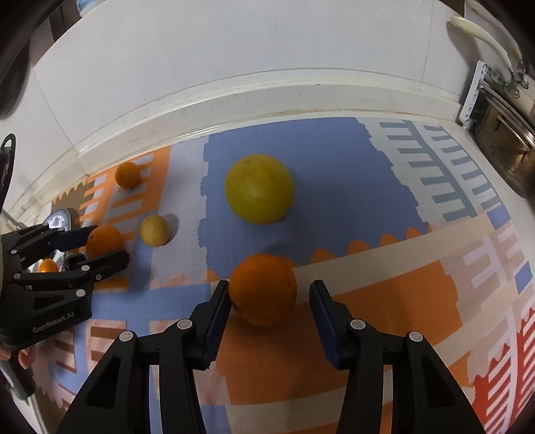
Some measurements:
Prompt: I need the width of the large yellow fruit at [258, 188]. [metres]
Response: 0.047 metres

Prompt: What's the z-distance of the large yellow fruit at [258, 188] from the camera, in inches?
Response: 4.9 inches

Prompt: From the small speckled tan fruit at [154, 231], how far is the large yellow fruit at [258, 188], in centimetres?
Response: 8.8 centimetres

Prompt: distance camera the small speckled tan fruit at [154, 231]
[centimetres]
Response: 14.2 centimetres

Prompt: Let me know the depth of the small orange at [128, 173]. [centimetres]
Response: 18.3 centimetres

